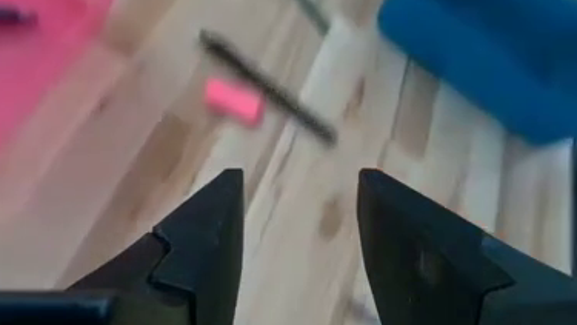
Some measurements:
**Test item: indicate whether the red eraser is located left or right of the gripper. Reply in plain English.**
Looks like left.

**How far must I push the gripper forward so the fingertips line up with the red eraser? Reply in plain English.**
280 mm more.

